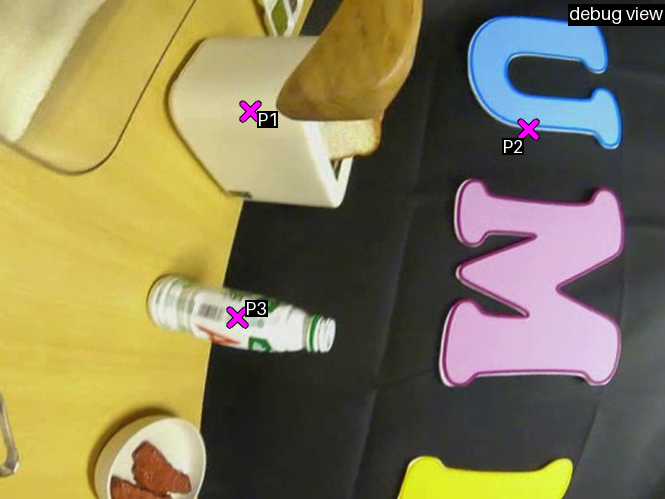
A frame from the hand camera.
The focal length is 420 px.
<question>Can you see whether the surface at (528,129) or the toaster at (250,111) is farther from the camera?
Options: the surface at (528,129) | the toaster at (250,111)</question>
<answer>the surface at (528,129)</answer>
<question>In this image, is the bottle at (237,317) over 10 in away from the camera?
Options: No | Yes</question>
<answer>Yes</answer>
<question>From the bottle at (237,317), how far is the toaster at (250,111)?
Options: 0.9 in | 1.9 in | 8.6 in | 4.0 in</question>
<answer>8.6 in</answer>
